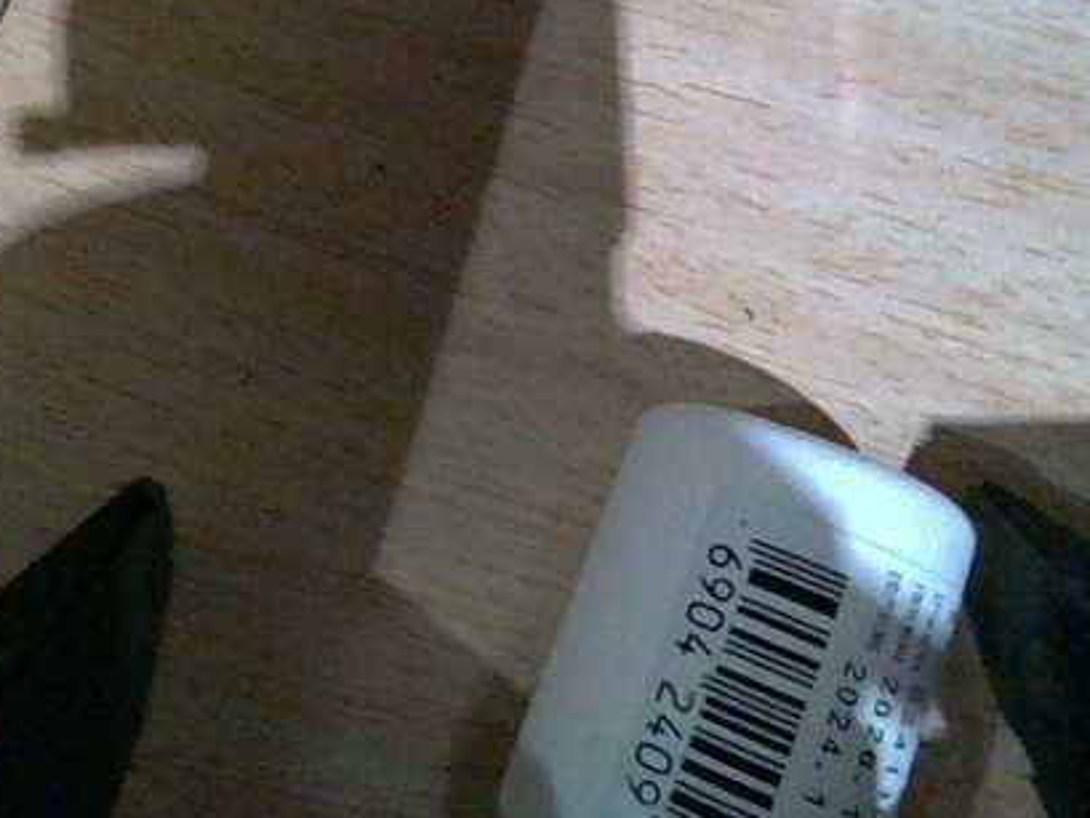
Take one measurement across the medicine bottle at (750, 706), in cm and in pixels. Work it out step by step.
Actual span ≈ 3.0 cm
Edges: (556, 641), (914, 762)
Span in the image = √((914 - 556)² + (762 - 641)²) = 378 px
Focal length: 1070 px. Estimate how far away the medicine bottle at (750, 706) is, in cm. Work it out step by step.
Distance = focal length × actual span / span in the image = 1070 × 3.0 / 378 = 8.5 cm
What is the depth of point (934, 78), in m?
0.121
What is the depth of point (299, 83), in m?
0.121
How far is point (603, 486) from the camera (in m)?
0.111
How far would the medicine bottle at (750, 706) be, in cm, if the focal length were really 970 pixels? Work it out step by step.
Distance = focal length × actual span / span in the image = 970 × 3.0 / 378 = 7.7 cm
